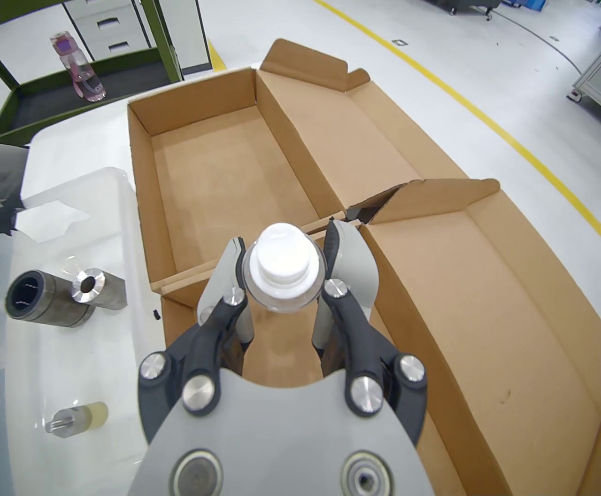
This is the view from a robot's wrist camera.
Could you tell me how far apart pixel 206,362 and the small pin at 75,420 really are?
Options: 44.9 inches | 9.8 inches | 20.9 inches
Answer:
9.8 inches
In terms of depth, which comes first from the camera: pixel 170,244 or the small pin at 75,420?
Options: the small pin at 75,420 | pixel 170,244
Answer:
the small pin at 75,420
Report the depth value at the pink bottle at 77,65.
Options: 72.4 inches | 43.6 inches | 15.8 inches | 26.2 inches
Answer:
26.2 inches
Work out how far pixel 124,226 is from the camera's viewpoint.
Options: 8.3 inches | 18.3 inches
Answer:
8.3 inches
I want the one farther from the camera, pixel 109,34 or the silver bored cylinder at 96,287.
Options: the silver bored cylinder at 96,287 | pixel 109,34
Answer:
pixel 109,34
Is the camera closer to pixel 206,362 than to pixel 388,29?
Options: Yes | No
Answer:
Yes
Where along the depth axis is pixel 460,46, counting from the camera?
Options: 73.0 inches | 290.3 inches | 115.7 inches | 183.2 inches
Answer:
73.0 inches
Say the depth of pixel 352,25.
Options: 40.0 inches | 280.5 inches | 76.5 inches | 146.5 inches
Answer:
76.5 inches
